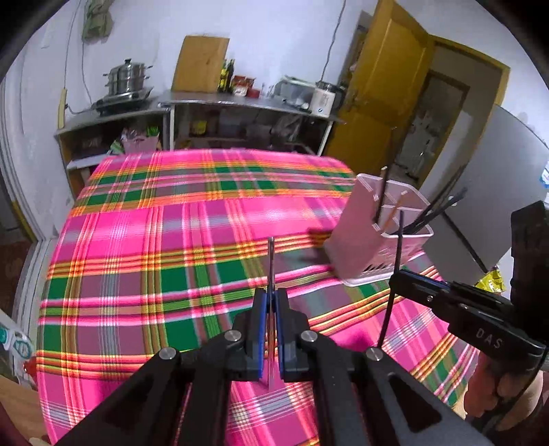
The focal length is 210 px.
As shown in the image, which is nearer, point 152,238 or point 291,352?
point 291,352

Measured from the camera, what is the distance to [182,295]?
24.1 centimetres

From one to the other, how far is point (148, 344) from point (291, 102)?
157.3 centimetres

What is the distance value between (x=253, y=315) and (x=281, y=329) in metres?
0.016

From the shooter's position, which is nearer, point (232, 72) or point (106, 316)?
point (106, 316)

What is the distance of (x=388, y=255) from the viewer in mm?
280

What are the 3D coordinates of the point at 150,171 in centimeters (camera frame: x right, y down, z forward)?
(-27.8, -15.6, 40.5)

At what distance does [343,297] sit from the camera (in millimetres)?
292

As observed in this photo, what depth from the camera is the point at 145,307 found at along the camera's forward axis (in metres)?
0.215

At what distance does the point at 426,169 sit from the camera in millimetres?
2351

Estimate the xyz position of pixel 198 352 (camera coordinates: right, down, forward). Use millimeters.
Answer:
(-28, 43, 69)

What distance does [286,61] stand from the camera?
1.178 m

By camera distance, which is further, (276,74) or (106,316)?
(276,74)

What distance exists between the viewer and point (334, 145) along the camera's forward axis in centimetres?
148.8

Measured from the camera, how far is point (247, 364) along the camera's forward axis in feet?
0.227

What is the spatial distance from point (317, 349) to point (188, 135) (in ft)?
5.164

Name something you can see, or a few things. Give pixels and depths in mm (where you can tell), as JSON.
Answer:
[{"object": "yellow door", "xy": [384, 92], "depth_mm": 1206}, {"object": "thin chopstick", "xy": [270, 260]}, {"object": "steel pot", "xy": [128, 77]}, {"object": "wooden board", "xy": [201, 63]}]

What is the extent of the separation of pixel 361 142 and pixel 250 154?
1424 mm
